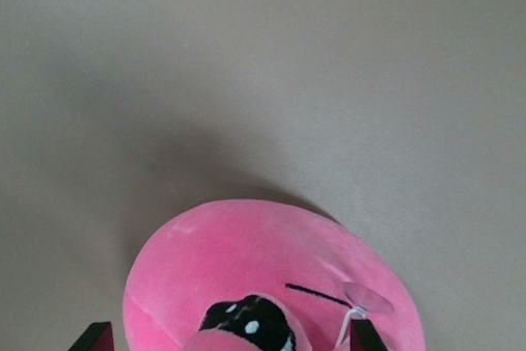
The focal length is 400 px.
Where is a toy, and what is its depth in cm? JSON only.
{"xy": [246, 289], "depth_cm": 20.7}
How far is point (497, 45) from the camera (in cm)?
29.0
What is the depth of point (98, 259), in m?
0.31
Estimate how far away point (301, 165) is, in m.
0.30
